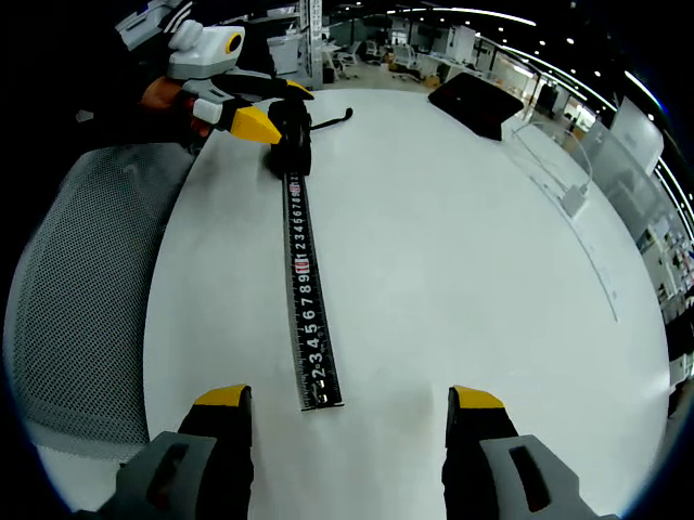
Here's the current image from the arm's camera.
Q1. how far away is the surface at (451, 224) from the camera in this shot
I need it in centimeters.
A1. roughly 20.5 centimeters

Q2. is the surface at (213, 135) nearer to camera compared to the surface at (393, 170)
Write 1 for yes and 0 for no.
A2. 0

Q3. Depth estimate for the surface at (538, 286), please. I need it in centimeters.
A3. roughly 17.4 centimeters

Q4. Guess how far the surface at (172, 371) is from the lens. I need it in centimeters.
A4. roughly 13.2 centimeters

Q5. Tell which is farther away: the surface at (382, 108) or the surface at (388, 413).
A5. the surface at (382, 108)

Q6. The surface at (393, 170) from the surface at (388, 413), distance, in centimeters?
A6. roughly 24.1 centimeters

Q7. Determine the distance from the surface at (382, 108) to the surface at (538, 286). I need it in centimeters.
A7. roughly 40.4 centimeters

